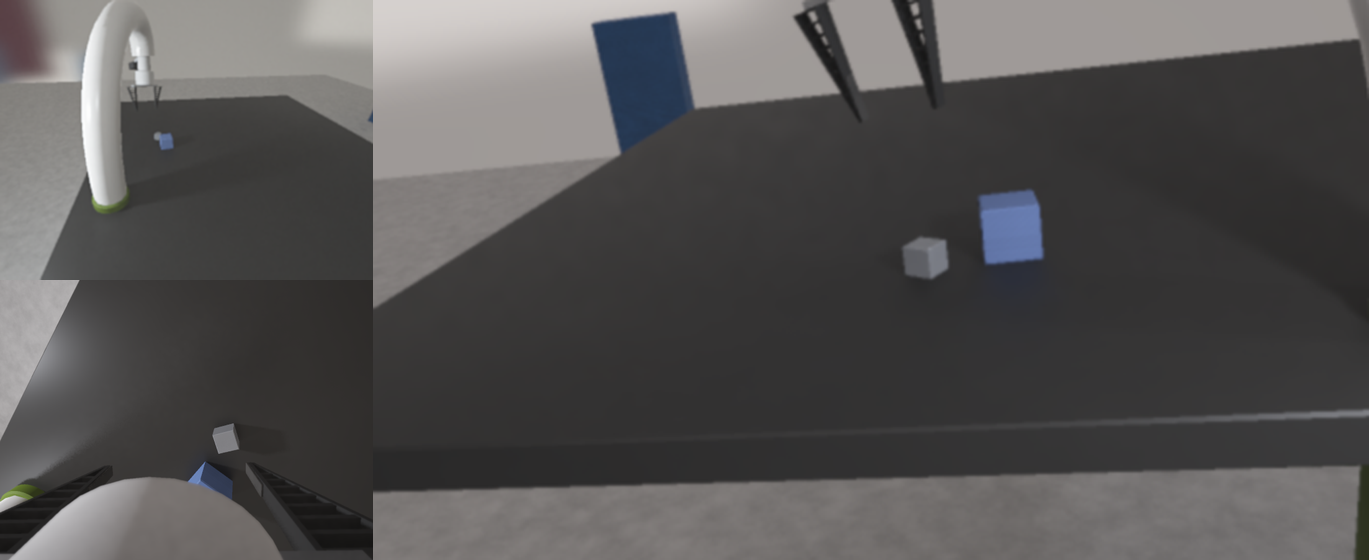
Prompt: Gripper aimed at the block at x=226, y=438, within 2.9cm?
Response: no

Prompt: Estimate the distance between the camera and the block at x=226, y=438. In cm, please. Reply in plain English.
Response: Roughly 23.9cm from the viewpoint.

